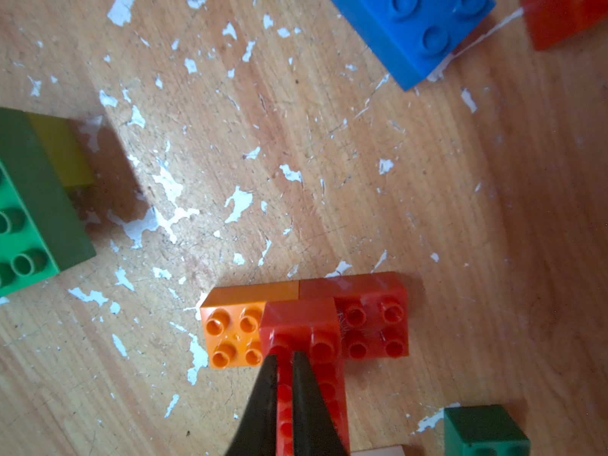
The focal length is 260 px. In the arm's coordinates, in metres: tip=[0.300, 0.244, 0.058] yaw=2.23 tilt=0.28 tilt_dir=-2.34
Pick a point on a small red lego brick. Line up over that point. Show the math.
Small red lego brick: pixel (371, 296)
Where the gripper would land: (288, 368)
Offset right in the picture ≈ 0.036 m
Offset up in the picture ≈ 0.015 m
Picture right, in the arm's axes = (cos(yaw), sin(yaw)) = (cos(2.23), sin(2.23)) = (-0.612, 0.790)
Picture up, in the arm's axes = (-sin(yaw), cos(yaw)) = (-0.790, -0.612)
Move = offset right × picture right + offset up × picture up = 0.036 × (-0.612, 0.790) + 0.015 × (-0.790, -0.612) = (-0.034, 0.019) m
Target = tip + move = (0.300, 0.244) + (-0.034, 0.019) = (0.266, 0.263) m
Distance to move = √((-0.034)² + 0.019²) = 0.039 m
Lined up to begin with (within 0.02 m)? 0.039 ≥ 0.02, so no
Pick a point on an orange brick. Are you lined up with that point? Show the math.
Orange brick: pixel (231, 309)
Where the gripper would land: (288, 368)
Offset right in the picture ≈ -0.028 m
Offset up in the picture ≈ 0.006 m
Picture right, in the arm's axes = (cos(yaw), sin(yaw)) = (cos(2.23), sin(2.23)) = (-0.612, 0.790)
Picture up, in the arm's axes = (-sin(yaw), cos(yaw)) = (-0.790, -0.612)
Move = offset right × picture right + offset up × picture up = -0.028 × (-0.612, 0.790) + 0.006 × (-0.790, -0.612) = (0.012, -0.026) m
Target = tip + move = (0.300, 0.244) + (0.012, -0.026) = (0.312, 0.218) m
Distance to move = √(0.012² + (-0.026)²) = 0.029 m
Lined up (within 0.02 m)? 0.029 ≥ 0.02, so no
